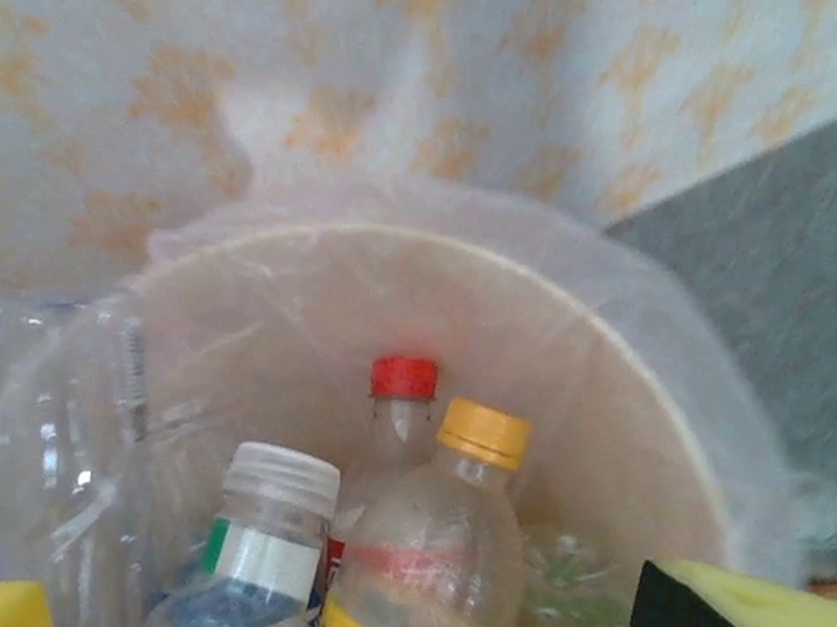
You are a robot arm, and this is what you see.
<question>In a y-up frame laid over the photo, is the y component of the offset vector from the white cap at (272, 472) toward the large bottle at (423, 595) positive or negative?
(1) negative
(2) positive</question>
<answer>(1)</answer>
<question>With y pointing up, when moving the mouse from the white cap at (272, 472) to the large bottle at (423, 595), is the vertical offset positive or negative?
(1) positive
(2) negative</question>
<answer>(2)</answer>
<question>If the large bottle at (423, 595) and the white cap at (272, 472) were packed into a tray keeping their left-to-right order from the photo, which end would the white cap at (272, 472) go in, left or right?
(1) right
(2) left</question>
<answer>(2)</answer>
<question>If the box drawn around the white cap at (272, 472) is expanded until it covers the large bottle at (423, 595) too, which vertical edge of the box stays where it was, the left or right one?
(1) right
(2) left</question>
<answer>(2)</answer>
